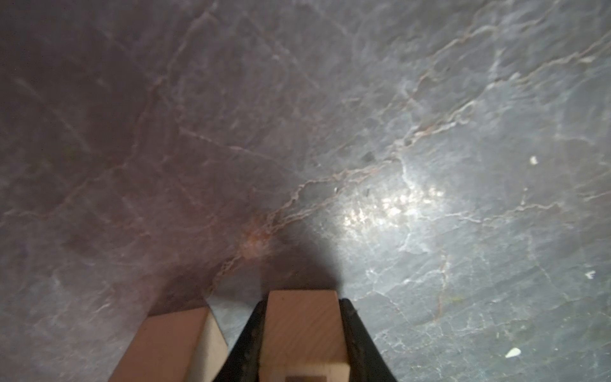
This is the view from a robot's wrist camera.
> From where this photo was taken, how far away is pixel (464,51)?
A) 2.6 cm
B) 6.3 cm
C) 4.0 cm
B
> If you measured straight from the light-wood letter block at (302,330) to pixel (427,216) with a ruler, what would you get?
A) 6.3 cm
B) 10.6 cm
A
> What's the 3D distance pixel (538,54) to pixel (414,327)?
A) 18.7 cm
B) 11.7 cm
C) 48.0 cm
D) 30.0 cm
B
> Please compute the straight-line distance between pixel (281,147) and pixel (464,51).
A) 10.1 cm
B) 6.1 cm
B
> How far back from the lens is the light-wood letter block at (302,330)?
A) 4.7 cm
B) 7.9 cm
B
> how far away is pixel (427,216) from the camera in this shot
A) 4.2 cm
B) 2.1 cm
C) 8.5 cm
C
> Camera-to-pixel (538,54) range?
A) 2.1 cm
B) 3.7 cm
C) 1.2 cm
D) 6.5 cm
D
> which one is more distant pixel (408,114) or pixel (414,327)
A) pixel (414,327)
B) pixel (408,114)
A
